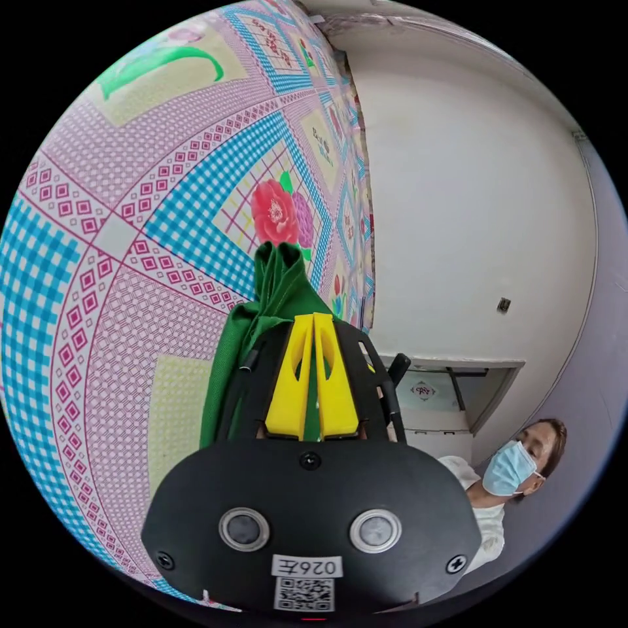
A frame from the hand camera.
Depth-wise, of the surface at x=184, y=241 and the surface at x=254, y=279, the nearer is the surface at x=184, y=241.
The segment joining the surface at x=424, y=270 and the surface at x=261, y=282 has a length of 1360 millimeters.
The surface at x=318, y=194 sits 340 millimeters from the camera.
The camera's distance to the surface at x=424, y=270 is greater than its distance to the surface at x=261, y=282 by 1010 millimeters.
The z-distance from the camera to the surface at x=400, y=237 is 1157 millimeters.
